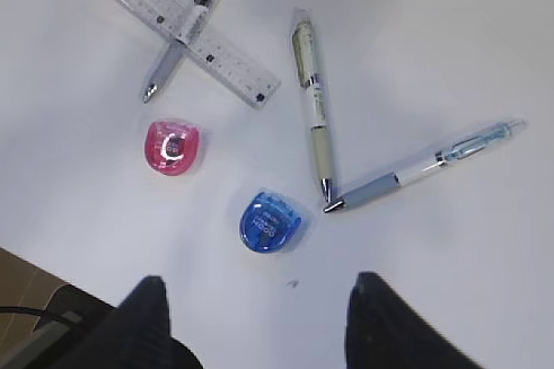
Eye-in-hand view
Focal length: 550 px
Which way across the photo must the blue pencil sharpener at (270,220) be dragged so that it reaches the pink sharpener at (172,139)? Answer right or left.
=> left
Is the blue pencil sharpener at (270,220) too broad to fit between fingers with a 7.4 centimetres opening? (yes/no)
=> no
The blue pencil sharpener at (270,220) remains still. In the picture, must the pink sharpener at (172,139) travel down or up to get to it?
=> down
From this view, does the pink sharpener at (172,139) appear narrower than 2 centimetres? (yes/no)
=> no
